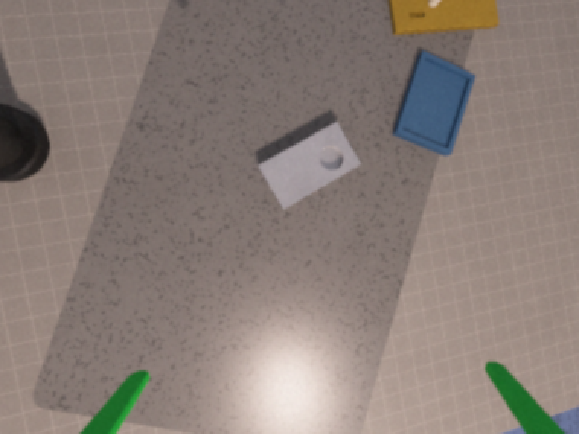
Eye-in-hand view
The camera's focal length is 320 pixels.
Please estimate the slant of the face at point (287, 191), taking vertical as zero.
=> 90 degrees.
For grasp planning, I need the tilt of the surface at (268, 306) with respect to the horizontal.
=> 0 degrees.
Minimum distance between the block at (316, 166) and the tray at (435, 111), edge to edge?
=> 3 inches.
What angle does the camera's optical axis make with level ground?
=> 85 degrees.
